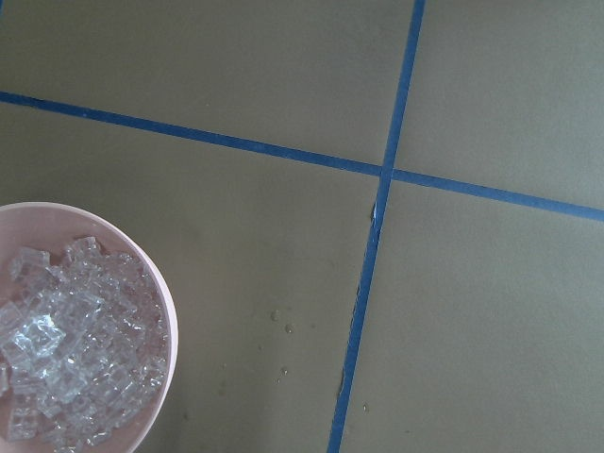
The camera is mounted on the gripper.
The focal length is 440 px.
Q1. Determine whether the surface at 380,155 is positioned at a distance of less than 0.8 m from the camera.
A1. yes

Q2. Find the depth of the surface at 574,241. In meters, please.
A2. Around 0.395 m.

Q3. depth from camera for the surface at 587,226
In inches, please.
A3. Looks like 15.6 in.

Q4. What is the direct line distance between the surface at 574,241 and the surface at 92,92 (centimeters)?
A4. Roughly 46.9 cm in a straight line.

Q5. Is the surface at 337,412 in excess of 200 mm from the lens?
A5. yes

